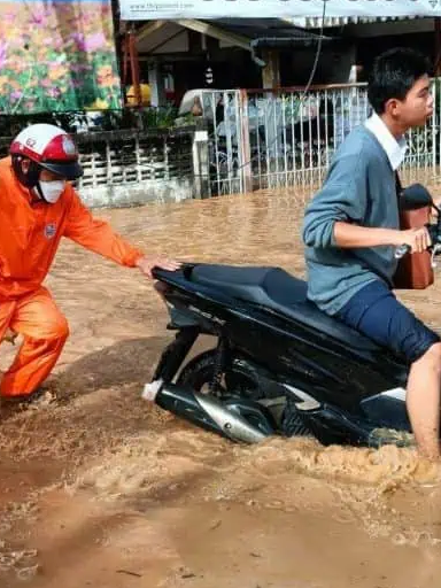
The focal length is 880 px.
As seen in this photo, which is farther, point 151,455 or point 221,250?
point 221,250

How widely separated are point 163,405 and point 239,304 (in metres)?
0.61

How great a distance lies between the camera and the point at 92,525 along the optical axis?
3.08 m

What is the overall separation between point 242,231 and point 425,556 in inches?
262

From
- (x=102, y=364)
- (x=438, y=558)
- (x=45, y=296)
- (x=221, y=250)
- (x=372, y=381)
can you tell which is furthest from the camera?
(x=221, y=250)

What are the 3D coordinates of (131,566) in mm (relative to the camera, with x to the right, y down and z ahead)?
(-283, 869, 2799)

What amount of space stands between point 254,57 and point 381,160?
13.9 m

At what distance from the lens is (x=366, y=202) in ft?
10.0

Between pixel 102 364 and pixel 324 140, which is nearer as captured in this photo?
pixel 102 364

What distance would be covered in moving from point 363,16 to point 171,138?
5.51 metres

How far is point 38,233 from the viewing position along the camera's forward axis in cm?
393

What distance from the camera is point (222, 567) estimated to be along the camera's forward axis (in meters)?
2.77

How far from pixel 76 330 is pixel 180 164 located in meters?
6.16

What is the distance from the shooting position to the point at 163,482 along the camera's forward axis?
11.1ft

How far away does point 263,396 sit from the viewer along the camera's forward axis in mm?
3627

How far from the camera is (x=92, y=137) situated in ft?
35.3

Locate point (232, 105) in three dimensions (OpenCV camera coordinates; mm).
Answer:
(164, -2531, 11857)

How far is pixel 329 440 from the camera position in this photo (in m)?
3.46

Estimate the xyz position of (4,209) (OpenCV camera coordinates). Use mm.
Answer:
(-924, -360, 3796)

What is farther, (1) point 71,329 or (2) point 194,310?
(1) point 71,329

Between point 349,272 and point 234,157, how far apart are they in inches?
356

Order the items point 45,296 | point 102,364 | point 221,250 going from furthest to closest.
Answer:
point 221,250
point 102,364
point 45,296

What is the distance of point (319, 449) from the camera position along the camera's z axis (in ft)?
11.4
